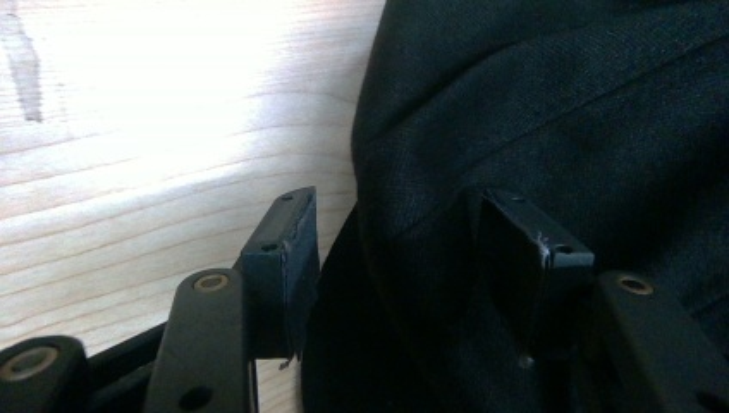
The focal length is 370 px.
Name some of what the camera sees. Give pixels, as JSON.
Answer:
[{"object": "black cap", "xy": [552, 112]}]

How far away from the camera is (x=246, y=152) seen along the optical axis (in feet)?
0.487

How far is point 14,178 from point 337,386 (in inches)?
5.31

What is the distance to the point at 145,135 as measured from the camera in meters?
0.140

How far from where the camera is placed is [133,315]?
5.25 inches

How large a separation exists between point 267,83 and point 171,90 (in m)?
0.037

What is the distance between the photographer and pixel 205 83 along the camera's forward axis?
14.7 cm

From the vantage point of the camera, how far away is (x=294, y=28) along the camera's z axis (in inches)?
6.22

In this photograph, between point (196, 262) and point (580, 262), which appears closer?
point (580, 262)

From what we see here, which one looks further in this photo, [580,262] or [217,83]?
[217,83]

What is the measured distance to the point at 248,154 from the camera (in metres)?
0.149

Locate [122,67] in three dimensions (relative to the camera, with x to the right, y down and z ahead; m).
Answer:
(-0.092, -0.053, 0.141)

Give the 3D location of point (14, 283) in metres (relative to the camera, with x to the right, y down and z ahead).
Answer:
(-0.119, 0.026, 0.126)

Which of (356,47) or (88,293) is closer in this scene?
(88,293)

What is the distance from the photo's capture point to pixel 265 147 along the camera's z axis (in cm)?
15.0

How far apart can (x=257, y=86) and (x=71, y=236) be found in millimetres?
87

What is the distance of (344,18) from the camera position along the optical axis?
0.537 ft

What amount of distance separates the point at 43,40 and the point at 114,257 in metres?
0.084
